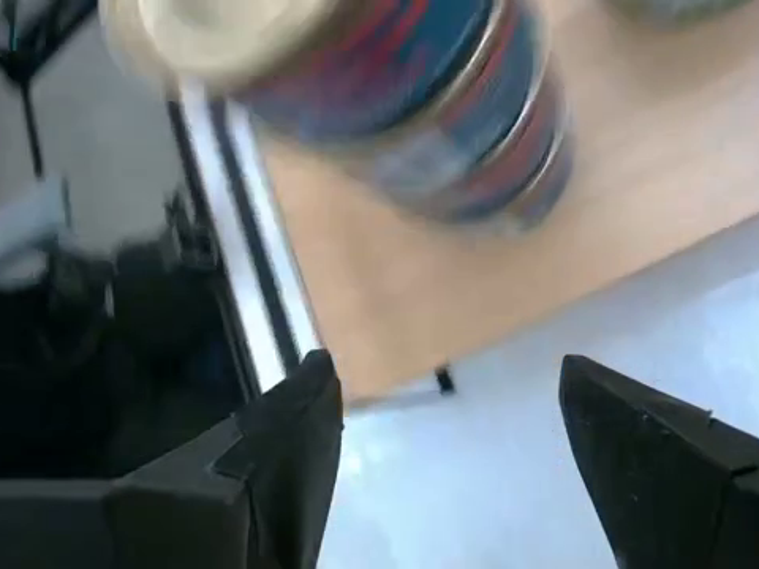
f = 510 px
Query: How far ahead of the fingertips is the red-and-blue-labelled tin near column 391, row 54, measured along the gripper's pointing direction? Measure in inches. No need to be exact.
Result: Close to 1 inch.
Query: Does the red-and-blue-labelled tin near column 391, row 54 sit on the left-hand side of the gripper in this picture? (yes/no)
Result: Yes
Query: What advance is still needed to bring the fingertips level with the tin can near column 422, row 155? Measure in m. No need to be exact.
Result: Something like 0.05 meters.
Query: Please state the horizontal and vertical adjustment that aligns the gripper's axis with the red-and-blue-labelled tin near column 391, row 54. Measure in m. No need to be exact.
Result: The gripper should go 0.01 meters left and 0.06 meters up.
